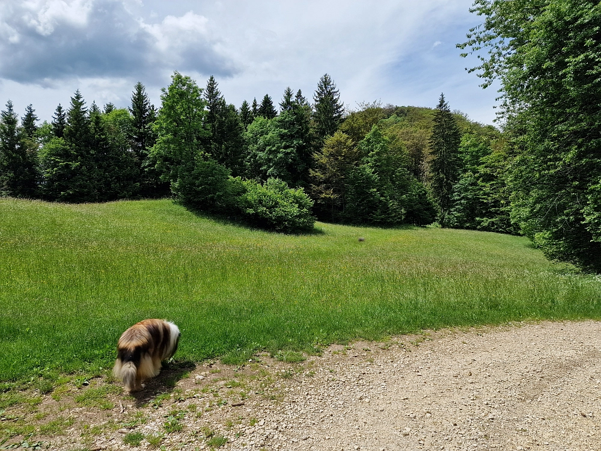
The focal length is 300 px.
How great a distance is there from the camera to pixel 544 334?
715 centimetres

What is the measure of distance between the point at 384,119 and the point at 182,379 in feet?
215

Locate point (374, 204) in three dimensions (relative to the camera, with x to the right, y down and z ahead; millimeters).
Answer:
(10398, -2928, 42625)

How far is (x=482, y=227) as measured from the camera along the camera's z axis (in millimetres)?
45344

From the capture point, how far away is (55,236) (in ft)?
54.2

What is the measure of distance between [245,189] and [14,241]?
20.5 meters

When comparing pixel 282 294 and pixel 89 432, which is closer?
pixel 89 432

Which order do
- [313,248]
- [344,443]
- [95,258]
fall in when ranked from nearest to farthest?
[344,443], [95,258], [313,248]

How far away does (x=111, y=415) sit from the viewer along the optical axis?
13.2 ft

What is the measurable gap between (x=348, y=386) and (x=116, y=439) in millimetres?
3230

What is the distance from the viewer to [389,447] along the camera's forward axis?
3547mm

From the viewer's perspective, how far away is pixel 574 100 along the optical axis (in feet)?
38.7

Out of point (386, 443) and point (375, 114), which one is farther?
point (375, 114)

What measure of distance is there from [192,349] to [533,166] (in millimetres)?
15887

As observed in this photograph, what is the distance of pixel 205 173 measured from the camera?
31844mm

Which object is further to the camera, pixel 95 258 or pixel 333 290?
pixel 95 258

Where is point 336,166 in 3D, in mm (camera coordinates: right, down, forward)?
(5056, -8149, 41969)

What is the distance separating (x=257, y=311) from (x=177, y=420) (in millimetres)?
4034

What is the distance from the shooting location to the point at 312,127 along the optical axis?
160 ft

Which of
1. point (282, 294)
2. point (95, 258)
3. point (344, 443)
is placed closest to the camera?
point (344, 443)

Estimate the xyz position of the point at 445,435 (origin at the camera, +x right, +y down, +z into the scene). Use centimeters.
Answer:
(181, 262, 377)

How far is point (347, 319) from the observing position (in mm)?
7656

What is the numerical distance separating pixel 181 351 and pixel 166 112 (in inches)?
1270
